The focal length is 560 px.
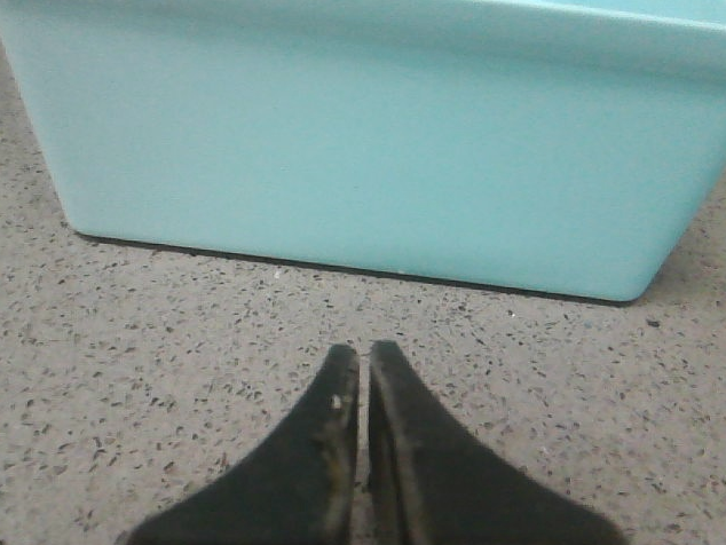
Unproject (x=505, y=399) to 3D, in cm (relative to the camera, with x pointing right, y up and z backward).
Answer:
(4.5, -4.0, -18.2)

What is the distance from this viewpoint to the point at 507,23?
0.150 m

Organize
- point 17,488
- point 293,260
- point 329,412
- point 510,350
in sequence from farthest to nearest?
point 293,260, point 510,350, point 17,488, point 329,412

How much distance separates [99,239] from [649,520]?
209mm

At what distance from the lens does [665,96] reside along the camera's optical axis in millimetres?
160

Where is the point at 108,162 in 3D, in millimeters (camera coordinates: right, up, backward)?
(-87, 38, -193)

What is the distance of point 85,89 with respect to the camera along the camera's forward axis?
0.573 feet

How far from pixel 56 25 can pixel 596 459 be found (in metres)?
0.200

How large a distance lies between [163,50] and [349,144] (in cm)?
6.1

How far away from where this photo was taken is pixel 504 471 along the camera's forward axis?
2.67 inches

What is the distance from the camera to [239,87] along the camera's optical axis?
0.170m

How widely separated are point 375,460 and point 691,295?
185 millimetres

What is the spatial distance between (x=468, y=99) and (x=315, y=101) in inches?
1.82

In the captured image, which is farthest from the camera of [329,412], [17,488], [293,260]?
[293,260]

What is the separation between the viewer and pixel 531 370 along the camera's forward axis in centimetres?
19.3

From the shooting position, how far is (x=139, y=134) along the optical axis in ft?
0.604

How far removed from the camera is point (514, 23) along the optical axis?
15.0cm

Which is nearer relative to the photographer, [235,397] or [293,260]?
[235,397]

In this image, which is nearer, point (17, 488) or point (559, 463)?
point (17, 488)

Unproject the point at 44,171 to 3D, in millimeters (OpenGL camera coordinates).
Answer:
(-147, 47, -262)

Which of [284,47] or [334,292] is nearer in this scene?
[284,47]

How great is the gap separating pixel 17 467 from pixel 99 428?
0.021 meters

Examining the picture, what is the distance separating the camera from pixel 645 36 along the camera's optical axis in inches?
5.88
